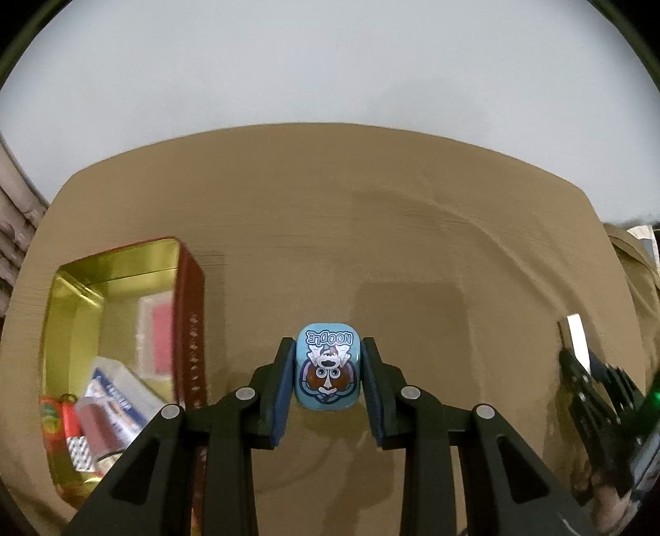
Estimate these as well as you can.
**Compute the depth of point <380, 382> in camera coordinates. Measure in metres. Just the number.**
0.084

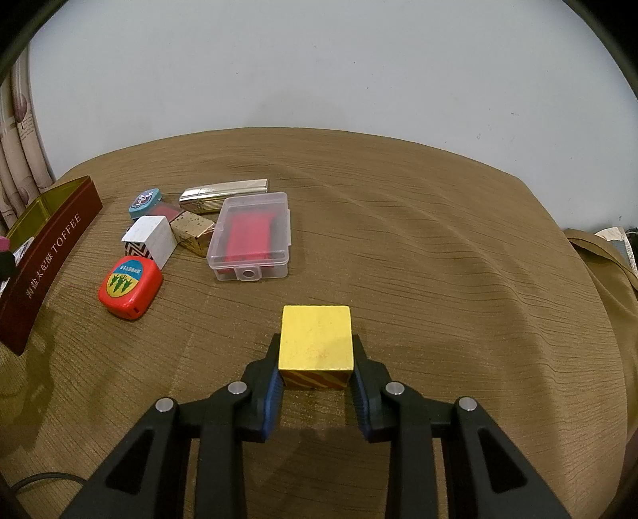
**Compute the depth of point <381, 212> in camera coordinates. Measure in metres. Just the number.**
0.207

